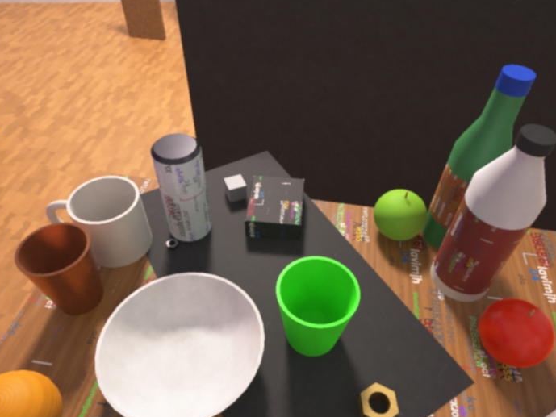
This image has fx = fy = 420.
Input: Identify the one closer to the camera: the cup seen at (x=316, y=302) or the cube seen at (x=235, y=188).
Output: The cup
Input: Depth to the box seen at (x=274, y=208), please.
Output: 0.541 m
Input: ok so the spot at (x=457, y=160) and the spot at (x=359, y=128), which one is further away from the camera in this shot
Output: The spot at (x=359, y=128)
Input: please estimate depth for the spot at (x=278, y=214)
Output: 0.533 m
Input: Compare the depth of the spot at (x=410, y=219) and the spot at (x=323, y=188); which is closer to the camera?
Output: The spot at (x=410, y=219)
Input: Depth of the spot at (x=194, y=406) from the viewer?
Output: 0.389 m
